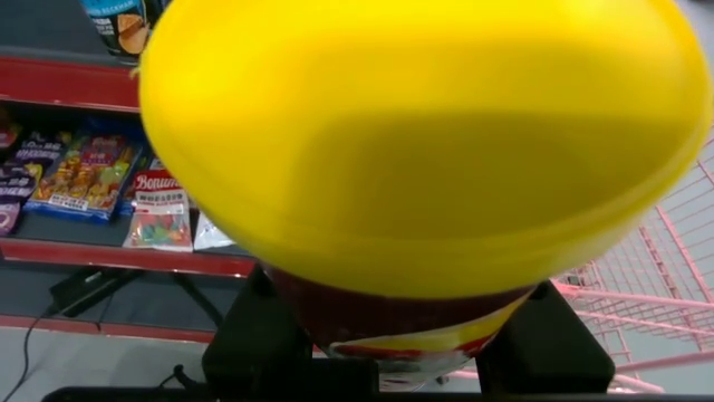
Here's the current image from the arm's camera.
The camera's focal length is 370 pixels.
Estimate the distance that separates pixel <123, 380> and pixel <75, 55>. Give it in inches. 38.0 inches
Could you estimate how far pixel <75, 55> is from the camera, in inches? 13.7 inches
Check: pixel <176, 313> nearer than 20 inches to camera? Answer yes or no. No
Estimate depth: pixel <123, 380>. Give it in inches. 39.2 inches
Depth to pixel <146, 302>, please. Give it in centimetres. 103.2 centimetres
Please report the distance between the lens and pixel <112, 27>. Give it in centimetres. 31.7 centimetres
